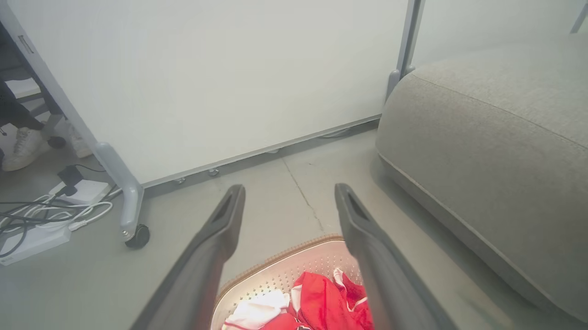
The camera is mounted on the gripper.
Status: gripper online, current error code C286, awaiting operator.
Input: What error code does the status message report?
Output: The status message reports error code C286.
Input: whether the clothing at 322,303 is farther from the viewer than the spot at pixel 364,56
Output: no
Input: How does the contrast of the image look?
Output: Low and hazy
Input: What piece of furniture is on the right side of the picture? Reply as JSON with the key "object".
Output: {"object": "sofa"}
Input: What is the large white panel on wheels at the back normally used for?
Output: Writing on or dividing a room
